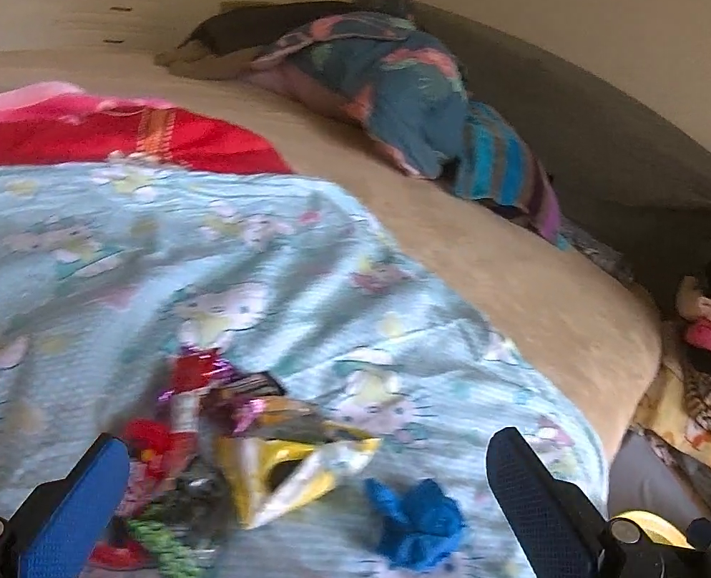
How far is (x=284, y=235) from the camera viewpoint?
0.527 metres

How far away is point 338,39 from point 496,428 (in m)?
1.236

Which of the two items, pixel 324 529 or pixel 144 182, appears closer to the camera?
pixel 324 529

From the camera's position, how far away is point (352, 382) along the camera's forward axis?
37.4 centimetres

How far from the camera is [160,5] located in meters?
2.040

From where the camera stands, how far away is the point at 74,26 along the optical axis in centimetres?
176.6

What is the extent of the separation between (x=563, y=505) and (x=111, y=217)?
46.1 centimetres

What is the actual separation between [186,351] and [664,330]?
4.636ft

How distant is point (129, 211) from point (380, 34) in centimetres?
104.4

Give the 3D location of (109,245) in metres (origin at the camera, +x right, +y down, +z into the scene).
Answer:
(-0.231, -0.045, 0.370)

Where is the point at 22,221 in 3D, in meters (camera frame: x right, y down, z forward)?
(-0.324, -0.074, 0.340)

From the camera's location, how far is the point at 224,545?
0.205 metres

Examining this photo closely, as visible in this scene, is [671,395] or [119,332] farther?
[671,395]

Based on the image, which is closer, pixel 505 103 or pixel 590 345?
pixel 590 345

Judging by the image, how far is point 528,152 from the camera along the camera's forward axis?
1168 millimetres

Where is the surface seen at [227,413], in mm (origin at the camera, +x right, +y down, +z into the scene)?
(-82, 81, 270)

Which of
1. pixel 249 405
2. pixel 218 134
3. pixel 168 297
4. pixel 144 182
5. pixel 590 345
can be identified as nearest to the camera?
pixel 249 405

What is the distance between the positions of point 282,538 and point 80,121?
26.59 inches

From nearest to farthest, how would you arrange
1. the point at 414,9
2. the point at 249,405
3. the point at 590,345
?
the point at 249,405, the point at 590,345, the point at 414,9

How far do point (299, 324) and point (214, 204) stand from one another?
0.221m

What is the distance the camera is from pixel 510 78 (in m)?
1.609

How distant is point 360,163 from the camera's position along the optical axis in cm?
104.0

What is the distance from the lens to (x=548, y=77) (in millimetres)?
1526
